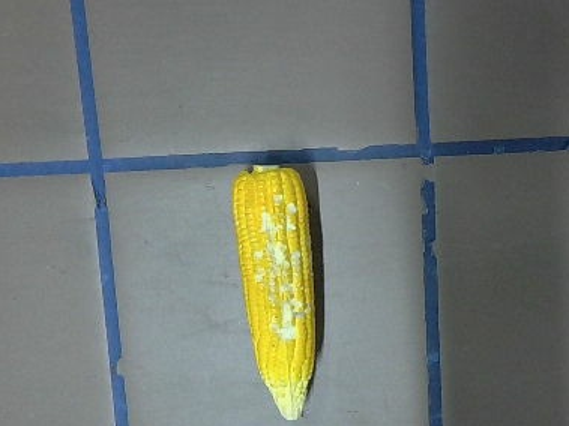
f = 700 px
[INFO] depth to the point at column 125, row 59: 50.6 centimetres
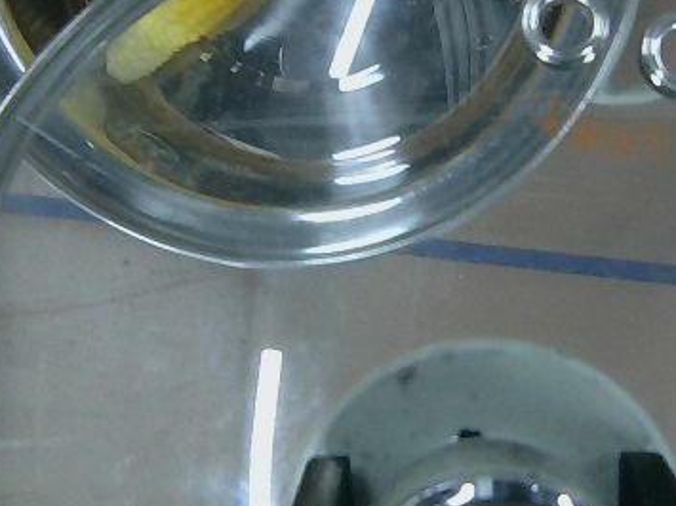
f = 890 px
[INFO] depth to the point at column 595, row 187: 42.2 centimetres
